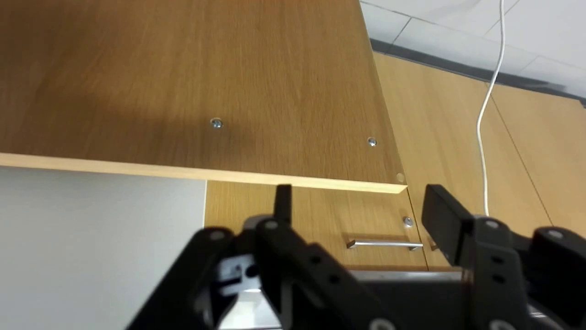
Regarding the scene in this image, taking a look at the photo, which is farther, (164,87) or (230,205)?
(230,205)

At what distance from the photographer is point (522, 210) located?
1.019 metres

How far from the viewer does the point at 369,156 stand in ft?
1.134

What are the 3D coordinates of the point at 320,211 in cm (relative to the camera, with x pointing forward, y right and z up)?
(75.2, 5.4, -10.2)

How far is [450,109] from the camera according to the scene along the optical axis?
113.8 cm

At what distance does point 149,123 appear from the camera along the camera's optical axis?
283 mm

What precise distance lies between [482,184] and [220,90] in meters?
0.930

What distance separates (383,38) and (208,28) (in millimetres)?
944

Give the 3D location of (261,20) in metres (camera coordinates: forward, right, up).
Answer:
(0.404, -0.042, 0.175)

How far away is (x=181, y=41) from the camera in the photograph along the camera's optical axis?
34.3cm

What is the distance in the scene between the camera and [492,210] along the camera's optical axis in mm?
972

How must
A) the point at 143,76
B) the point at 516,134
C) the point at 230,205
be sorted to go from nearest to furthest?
the point at 143,76, the point at 230,205, the point at 516,134

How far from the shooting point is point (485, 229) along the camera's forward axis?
4.66 inches

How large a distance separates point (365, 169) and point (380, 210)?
507mm

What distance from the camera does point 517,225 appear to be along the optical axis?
97.4 centimetres

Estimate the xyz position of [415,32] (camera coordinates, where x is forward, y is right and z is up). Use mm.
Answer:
(1159, 411, 460)

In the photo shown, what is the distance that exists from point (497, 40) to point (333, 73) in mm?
1113

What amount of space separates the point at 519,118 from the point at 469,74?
249 millimetres

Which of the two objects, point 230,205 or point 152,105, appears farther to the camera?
point 230,205

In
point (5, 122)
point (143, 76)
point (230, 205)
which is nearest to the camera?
point (5, 122)

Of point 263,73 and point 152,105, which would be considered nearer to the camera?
point 152,105

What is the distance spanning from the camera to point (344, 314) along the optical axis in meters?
0.073

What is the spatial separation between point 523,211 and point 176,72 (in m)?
1.088
